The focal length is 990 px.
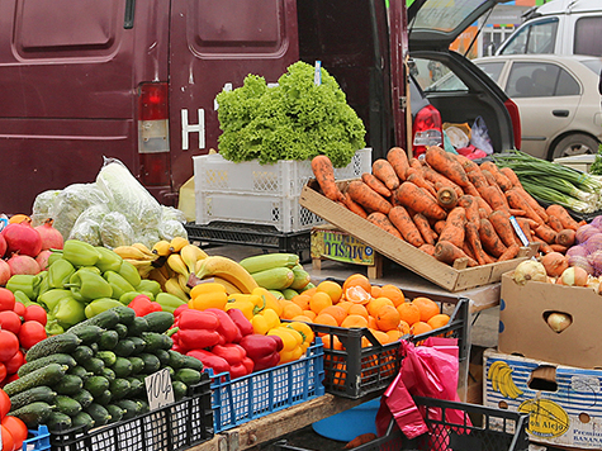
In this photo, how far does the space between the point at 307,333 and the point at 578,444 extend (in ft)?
5.11

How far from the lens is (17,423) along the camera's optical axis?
227 cm

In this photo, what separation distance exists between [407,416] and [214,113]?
7.90 ft

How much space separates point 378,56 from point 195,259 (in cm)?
298

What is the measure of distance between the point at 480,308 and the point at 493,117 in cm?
484

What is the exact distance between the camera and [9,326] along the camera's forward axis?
2556mm

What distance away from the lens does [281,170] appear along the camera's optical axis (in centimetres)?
460

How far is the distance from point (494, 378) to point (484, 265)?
474 mm

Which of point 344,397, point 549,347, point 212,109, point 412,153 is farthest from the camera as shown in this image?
point 412,153

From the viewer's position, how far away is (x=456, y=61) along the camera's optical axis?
27.6ft

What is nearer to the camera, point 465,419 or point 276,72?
point 465,419

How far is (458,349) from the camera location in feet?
12.0

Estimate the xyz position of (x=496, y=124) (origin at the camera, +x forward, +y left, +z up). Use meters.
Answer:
(8.86, -1.69, 0.88)

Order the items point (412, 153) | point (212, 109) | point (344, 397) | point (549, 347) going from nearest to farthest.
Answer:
point (344, 397)
point (549, 347)
point (212, 109)
point (412, 153)

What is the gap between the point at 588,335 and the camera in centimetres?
410

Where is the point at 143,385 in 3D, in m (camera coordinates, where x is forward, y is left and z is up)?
(2.55, 0.41, -0.42)

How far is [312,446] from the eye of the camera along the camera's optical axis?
15.5 ft

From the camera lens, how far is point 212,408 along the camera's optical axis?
2.71 m

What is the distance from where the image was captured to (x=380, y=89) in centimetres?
628

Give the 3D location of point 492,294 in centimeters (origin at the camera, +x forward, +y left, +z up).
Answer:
(433, -81, -29)

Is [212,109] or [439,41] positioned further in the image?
[439,41]

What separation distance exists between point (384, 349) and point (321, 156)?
1454 millimetres

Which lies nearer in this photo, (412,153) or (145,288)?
(145,288)
